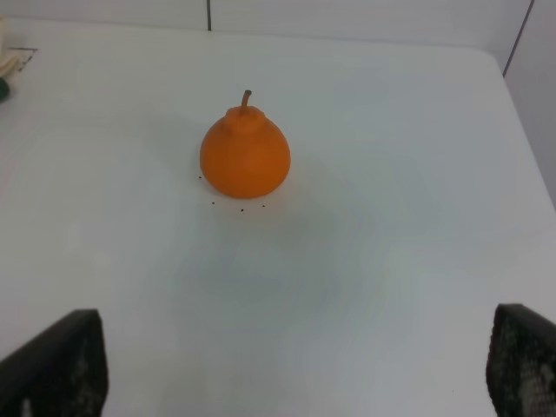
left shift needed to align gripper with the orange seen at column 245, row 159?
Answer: yes
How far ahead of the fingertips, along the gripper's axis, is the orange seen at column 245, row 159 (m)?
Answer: About 0.314 meters, forward only.
